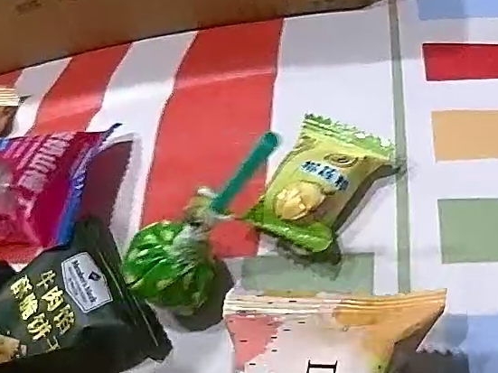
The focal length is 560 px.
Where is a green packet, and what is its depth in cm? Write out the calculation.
Pixel: (330, 164)
Endpoints: (282, 160), (350, 202)
Size in pixels = sqrt((350 - 282)^2 + (202 - 160)^2) = 80 px
Real size: about 2.3 cm
Distance from the camera = focal length * real size / size in pixels = 560 * 2.3 / 80 = 16.1 cm
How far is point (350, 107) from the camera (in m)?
0.183
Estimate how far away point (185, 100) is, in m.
0.199
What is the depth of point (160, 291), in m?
0.140
